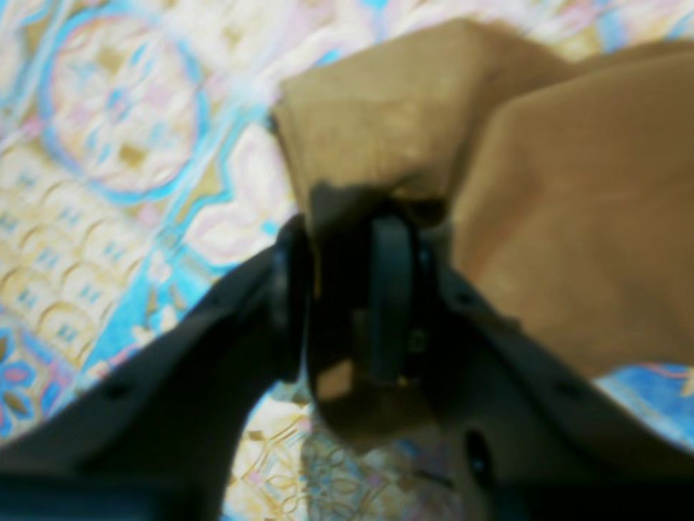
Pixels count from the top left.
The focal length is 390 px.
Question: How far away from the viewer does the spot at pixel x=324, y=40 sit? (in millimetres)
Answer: Roughly 167 millimetres

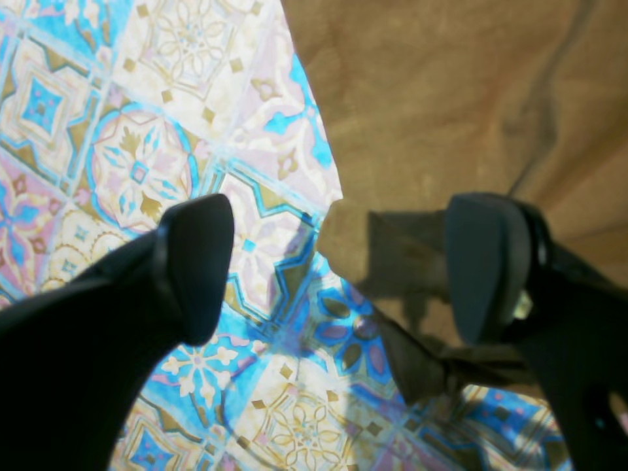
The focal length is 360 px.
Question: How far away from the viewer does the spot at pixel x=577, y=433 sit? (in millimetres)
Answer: Roughly 63 millimetres

